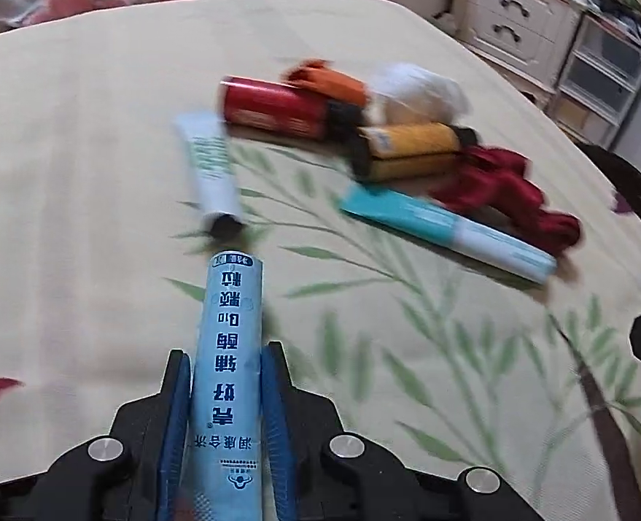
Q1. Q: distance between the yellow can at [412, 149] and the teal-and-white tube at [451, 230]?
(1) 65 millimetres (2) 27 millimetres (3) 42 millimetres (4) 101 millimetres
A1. (3) 42 millimetres

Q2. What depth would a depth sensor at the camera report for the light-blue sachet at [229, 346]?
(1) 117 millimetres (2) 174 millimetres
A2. (1) 117 millimetres

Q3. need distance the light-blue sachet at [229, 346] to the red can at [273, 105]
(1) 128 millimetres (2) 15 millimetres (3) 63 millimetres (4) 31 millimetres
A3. (1) 128 millimetres

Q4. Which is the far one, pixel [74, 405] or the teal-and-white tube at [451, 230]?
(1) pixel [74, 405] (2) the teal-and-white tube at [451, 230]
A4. (2) the teal-and-white tube at [451, 230]

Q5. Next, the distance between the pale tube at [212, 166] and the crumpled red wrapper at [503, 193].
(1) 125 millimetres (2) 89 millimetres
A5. (1) 125 millimetres

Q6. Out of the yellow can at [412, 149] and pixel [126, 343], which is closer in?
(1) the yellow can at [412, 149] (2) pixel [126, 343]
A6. (2) pixel [126, 343]

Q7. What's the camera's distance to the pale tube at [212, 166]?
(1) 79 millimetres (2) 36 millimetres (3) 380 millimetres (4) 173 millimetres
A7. (4) 173 millimetres

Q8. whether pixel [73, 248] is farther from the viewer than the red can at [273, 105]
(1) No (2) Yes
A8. (1) No

